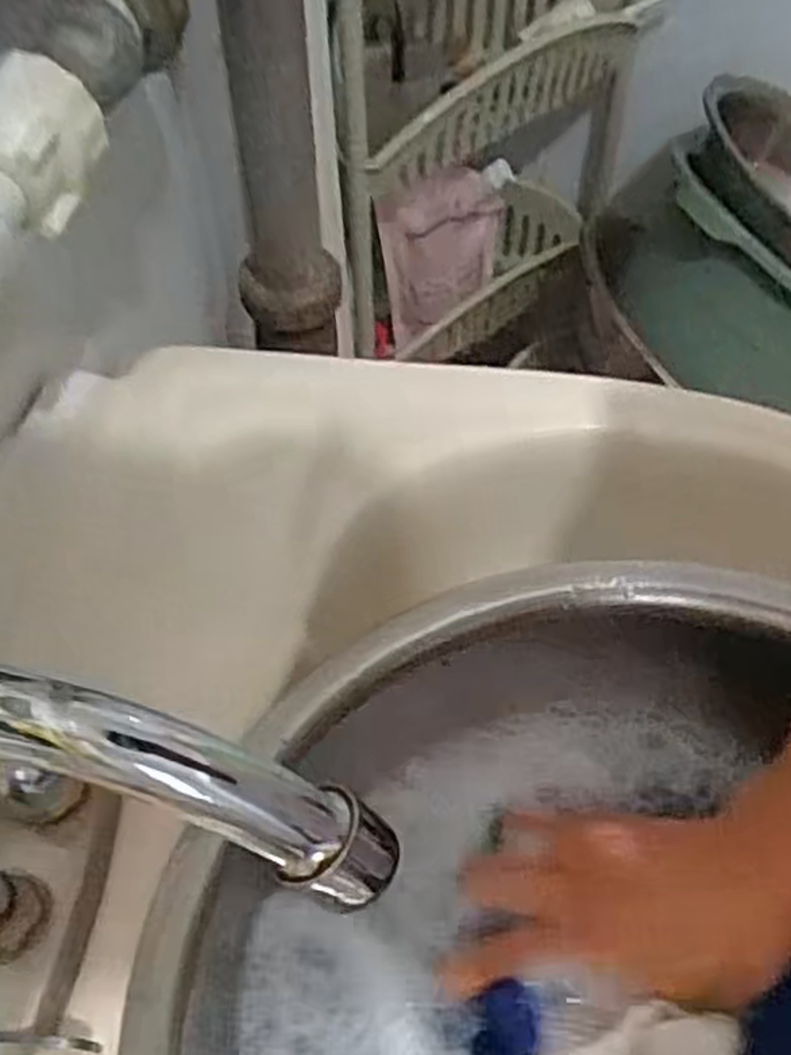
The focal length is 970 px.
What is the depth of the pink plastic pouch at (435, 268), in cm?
111.8
